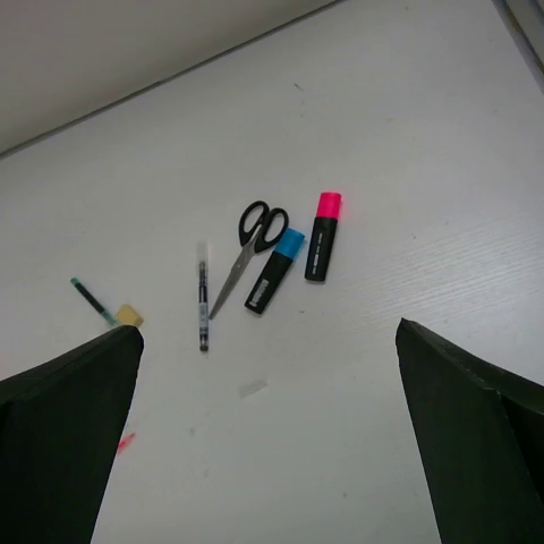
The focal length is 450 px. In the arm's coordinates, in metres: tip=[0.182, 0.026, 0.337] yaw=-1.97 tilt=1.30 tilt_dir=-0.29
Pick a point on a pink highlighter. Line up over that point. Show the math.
Pink highlighter: at (330, 201)
Going straight down, the gripper lands at: (399, 420)
Error right in the picture ≈ -0.049 m
Error up in the picture ≈ 0.240 m
Picture right, in the arm's axes = (cos(yaw), sin(yaw)) = (cos(-1.97), sin(-1.97)) = (-0.389, -0.921)
Picture up, in the arm's axes = (-sin(yaw), cos(yaw)) = (0.921, -0.389)
Move = error right * picture right + error up * picture up = -0.049 * (-0.389, -0.921) + 0.240 * (0.921, -0.389) = (0.240, -0.048) m
New position = tip + move = (0.182, 0.026) + (0.240, -0.048) = (0.422, -0.022) m
Length of the move = sqrt(0.240^2 + (-0.048)^2) = 0.245 m
Lined up to begin with (within 0.02 m)? 0.245 >= 0.02, so no
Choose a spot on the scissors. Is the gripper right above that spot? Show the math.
Scissors: at (254, 243)
Going straight down, the gripper lands at: (399, 420)
Error right in the picture ≈ -0.148 m
Error up in the picture ≈ 0.210 m
Picture right, in the arm's axes = (cos(yaw), sin(yaw)) = (cos(-1.97), sin(-1.97)) = (-0.389, -0.921)
Picture up, in the arm's axes = (-sin(yaw), cos(yaw)) = (0.921, -0.389)
Move = error right * picture right + error up * picture up = -0.148 * (-0.389, -0.921) + 0.210 * (0.921, -0.389) = (0.251, 0.055) m
New position = tip + move = (0.182, 0.026) + (0.251, 0.055) = (0.433, 0.081) m
Length of the move = sqrt(0.251^2 + 0.055^2) = 0.257 m
Lined up (within 0.02 m)? 0.257 >= 0.02, so no
